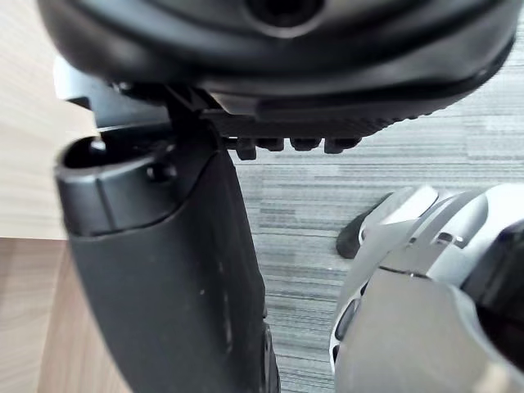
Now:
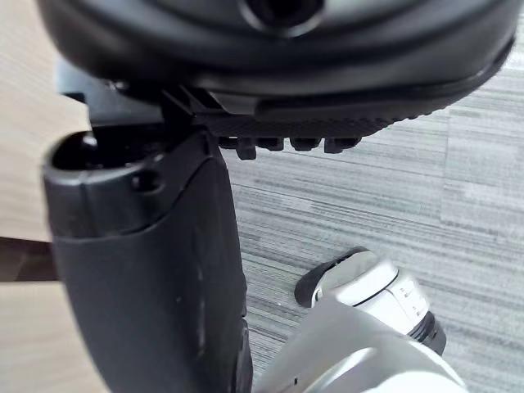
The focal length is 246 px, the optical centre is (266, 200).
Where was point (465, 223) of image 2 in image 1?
[492, 154]
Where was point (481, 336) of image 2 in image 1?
out of view
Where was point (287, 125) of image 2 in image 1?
on the gripper
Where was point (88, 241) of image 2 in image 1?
on the gripper
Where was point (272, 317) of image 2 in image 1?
[325, 283]
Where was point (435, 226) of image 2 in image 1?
[465, 163]
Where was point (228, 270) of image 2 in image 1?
on the gripper
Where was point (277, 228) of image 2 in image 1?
[309, 198]
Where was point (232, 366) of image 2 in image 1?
on the gripper
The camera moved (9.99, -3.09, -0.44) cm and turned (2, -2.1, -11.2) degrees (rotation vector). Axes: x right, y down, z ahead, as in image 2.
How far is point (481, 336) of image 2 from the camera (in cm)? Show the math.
In image 1: out of view, so can't triangulate
Depth ≈ 46.3 cm
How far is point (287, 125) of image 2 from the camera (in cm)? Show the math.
In image 1: it moves with the camera, so can't triangulate
Depth ≈ 7.3 cm
